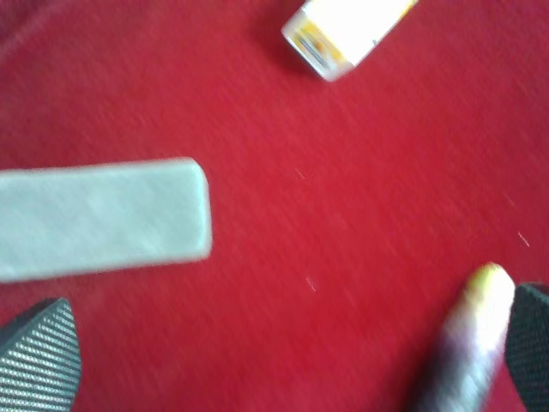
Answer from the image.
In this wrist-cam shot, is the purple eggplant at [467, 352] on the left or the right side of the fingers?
right

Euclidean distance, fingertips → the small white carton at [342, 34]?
23.4 cm

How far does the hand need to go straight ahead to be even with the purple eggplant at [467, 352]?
17.2 cm

